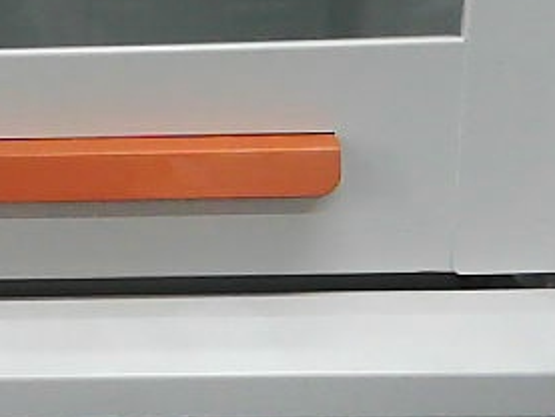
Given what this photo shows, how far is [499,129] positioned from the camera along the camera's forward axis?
44.0 centimetres

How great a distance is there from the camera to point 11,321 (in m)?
0.42

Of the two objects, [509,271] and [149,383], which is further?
[509,271]

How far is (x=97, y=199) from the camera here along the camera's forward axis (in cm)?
41.9

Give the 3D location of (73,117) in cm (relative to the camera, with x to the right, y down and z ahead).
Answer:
(-8.7, -4.0, 42.0)

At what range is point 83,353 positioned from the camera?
15.68 inches

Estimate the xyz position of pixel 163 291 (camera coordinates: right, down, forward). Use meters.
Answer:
(-0.052, 0.038, 0.449)

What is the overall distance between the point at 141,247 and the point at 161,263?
0.039 ft

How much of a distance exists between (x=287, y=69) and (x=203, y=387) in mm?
138

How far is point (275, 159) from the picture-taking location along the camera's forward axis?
419mm

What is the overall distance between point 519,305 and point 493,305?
1.1 centimetres

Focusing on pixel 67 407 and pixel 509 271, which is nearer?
pixel 67 407

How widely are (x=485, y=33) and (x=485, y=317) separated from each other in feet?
0.40

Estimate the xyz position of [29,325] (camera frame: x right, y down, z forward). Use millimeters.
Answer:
(-106, 50, 414)

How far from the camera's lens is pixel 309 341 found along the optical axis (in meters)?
0.42

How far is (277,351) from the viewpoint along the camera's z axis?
0.41 metres

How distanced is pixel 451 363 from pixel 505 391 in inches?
0.93

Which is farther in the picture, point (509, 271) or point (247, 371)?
point (509, 271)

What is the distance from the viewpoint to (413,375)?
0.41m

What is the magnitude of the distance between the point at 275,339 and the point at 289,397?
0.03 meters

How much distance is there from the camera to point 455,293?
463 mm
